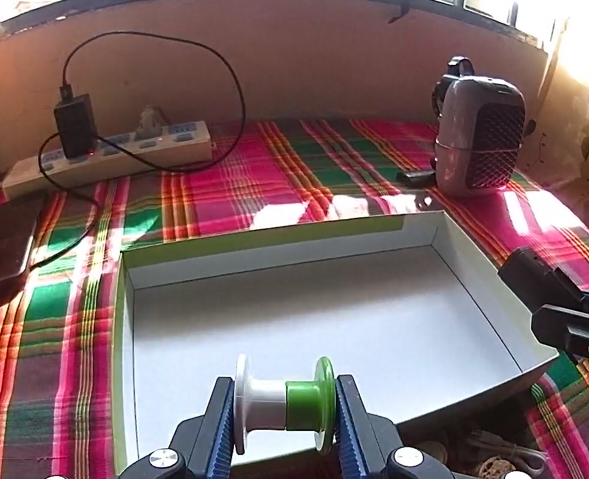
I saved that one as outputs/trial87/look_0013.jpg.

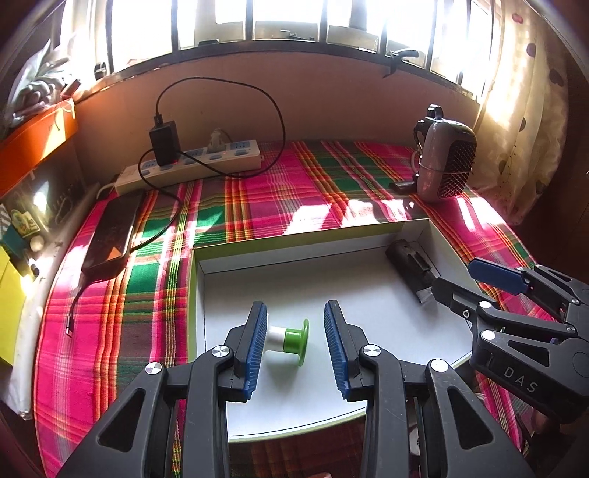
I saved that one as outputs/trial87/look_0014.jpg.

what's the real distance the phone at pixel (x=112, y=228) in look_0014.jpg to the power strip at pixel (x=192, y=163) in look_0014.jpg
The vector from the phone at pixel (x=112, y=228) in look_0014.jpg to the power strip at pixel (x=192, y=163) in look_0014.jpg has a length of 0.156 m.

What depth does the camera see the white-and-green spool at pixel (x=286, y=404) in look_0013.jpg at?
The photo places the white-and-green spool at pixel (x=286, y=404) in look_0013.jpg at a depth of 0.101 m.

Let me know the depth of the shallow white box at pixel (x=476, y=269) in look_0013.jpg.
From the lens, the shallow white box at pixel (x=476, y=269) in look_0013.jpg is about 0.246 m away.

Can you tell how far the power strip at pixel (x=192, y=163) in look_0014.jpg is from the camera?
The z-distance from the camera to the power strip at pixel (x=192, y=163) in look_0014.jpg is 0.309 m.

